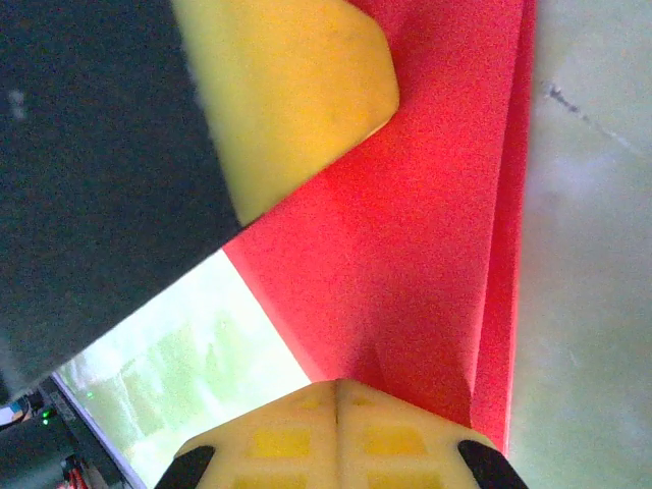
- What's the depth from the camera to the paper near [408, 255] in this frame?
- 3.1 inches.
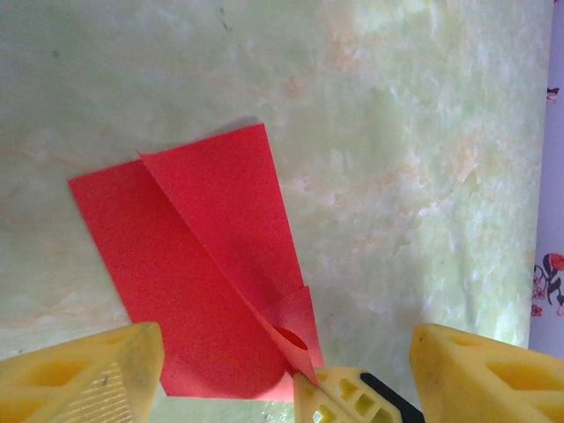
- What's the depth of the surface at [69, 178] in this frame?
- 5.2 inches.
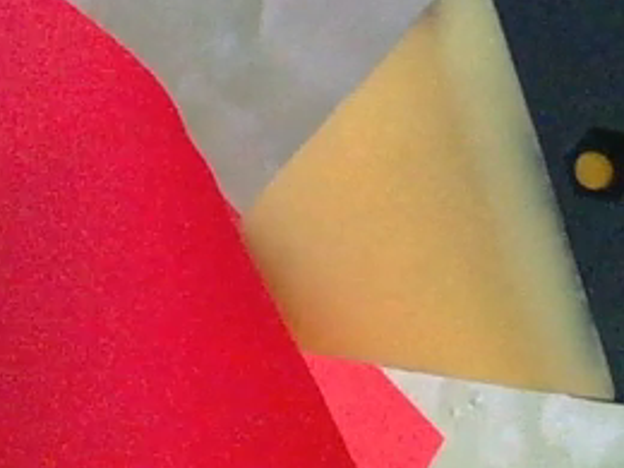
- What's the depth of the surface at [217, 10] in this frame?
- 6.0 inches.
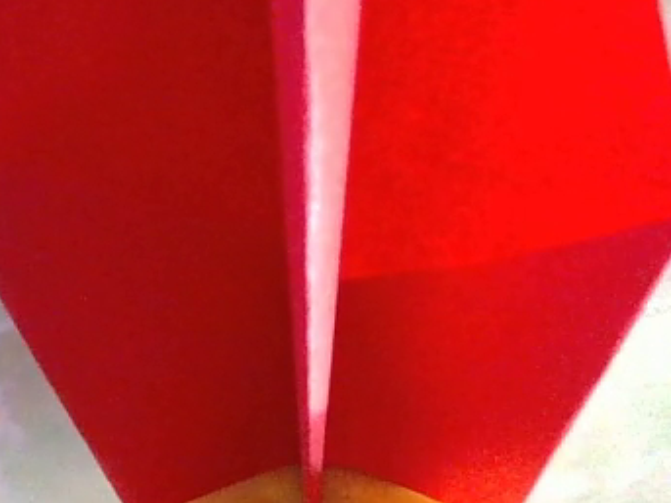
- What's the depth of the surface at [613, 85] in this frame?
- 2.8 inches.
